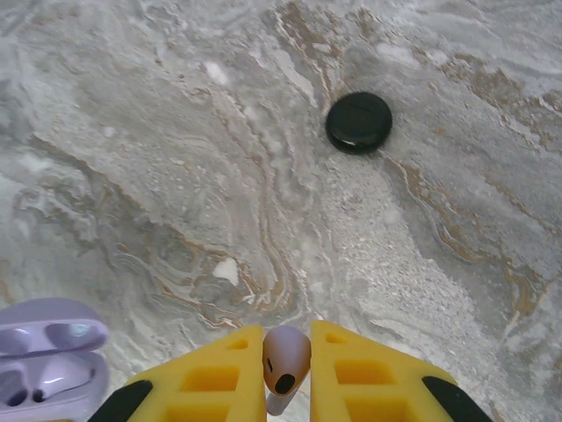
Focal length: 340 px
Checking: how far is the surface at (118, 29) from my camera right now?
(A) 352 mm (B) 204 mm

A

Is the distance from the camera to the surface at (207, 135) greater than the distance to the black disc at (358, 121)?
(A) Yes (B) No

A

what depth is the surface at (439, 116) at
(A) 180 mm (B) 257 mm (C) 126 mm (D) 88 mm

B

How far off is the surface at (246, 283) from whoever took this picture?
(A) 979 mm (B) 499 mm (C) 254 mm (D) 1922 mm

C

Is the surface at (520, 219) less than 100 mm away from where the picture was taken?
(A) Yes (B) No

B

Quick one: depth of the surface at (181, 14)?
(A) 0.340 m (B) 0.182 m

A

